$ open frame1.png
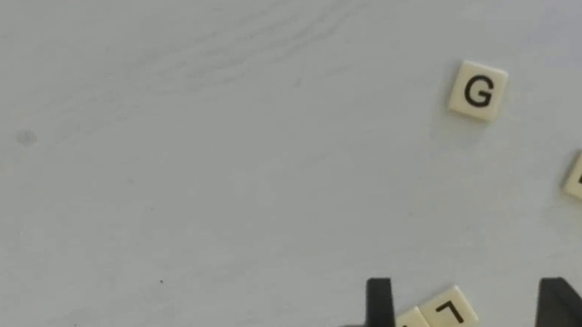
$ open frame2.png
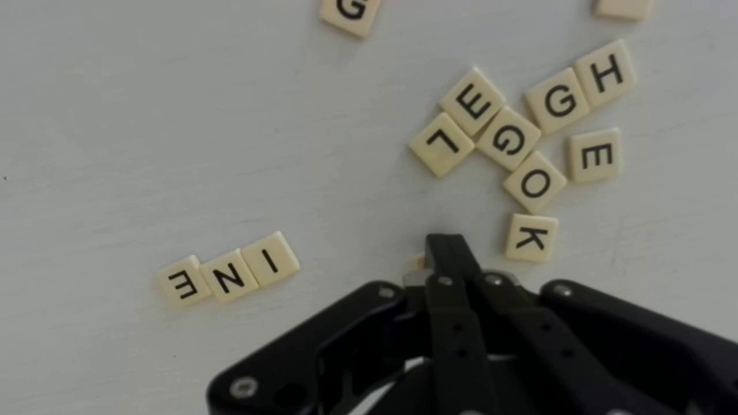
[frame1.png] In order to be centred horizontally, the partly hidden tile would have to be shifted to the left.
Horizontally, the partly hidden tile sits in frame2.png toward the right.
